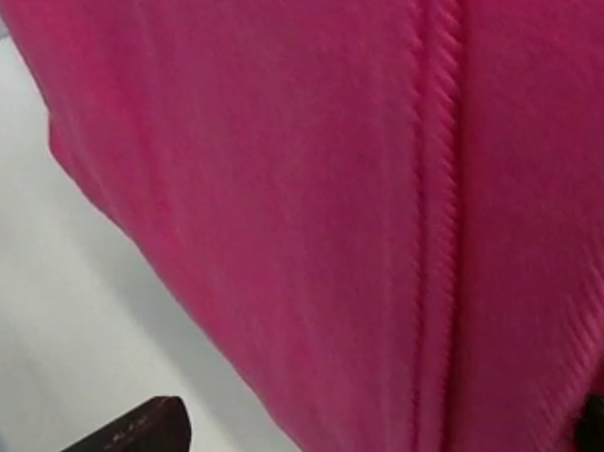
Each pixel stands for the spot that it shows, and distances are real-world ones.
* **point (515, 168) to point (483, 78) dist:** 14 millimeters.
* **more remote of point (2, 425) and point (483, 78):** Point (2, 425).
* **closer one (point (18, 160), point (505, 226)):** Point (505, 226).
* **point (455, 202) observed depth:** 126 millimeters.
* **depth at point (587, 172):** 107 millimeters.
* **real distance point (18, 160) to point (2, 425):** 201 millimeters.
* **depth at point (515, 168):** 116 millimeters.
* **distance between point (587, 172) and point (505, 226):** 18 millimeters.
